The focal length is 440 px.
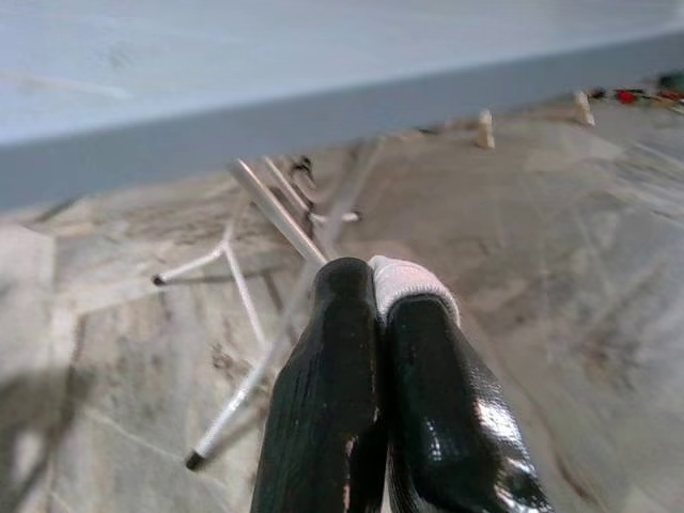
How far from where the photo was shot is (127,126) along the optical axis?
0.754 feet

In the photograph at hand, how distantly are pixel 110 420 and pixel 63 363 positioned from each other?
19.9cm

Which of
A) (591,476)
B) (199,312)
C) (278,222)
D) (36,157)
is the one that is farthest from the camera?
(199,312)

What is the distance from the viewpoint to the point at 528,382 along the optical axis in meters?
0.93

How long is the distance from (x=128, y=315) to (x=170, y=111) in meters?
0.95

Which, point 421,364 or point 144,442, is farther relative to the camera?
point 144,442

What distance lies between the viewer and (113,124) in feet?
0.74

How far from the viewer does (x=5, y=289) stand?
1109 millimetres

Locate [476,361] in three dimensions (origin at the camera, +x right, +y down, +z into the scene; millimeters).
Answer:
(19, 16, 65)

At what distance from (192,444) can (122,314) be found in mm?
401

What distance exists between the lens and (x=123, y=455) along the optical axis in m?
0.82

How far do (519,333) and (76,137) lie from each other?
3.266 feet

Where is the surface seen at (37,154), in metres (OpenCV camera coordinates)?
(-0.157, -0.053, 0.218)

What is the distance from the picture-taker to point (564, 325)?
1042mm

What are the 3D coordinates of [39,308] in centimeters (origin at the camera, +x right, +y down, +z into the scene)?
(-76.4, 12.4, 106.8)

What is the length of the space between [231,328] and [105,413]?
0.994 feet

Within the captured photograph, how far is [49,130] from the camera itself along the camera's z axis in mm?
216

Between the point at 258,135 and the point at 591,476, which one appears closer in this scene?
the point at 258,135

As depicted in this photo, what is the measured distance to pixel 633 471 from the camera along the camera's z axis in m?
0.82

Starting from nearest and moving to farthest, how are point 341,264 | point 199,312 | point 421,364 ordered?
point 421,364 → point 341,264 → point 199,312

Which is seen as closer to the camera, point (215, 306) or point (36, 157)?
point (36, 157)

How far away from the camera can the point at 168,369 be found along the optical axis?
949mm

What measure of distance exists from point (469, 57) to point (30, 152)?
0.901 feet
